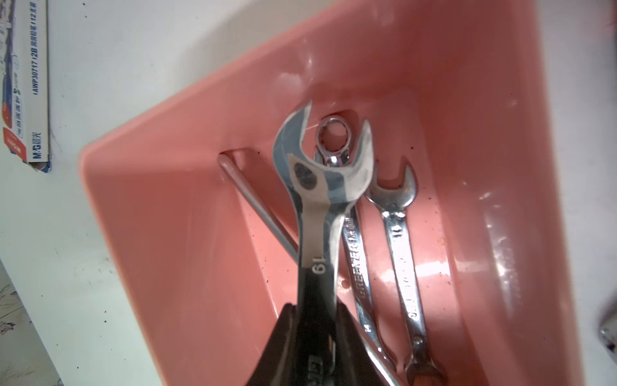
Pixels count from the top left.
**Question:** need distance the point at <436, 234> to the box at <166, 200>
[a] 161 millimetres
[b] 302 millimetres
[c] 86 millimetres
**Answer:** [a]

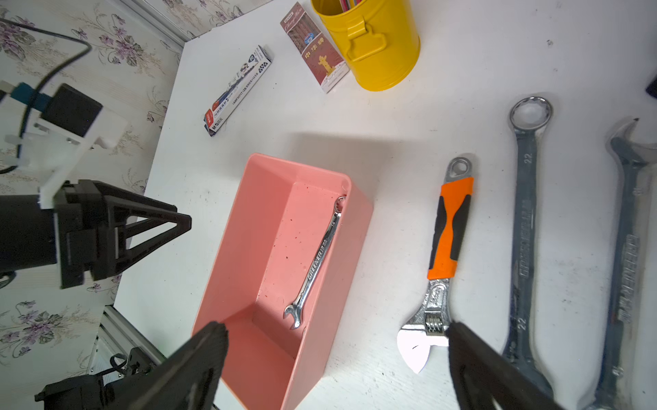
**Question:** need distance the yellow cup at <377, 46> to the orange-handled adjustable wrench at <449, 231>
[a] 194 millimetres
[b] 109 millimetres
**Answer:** [a]

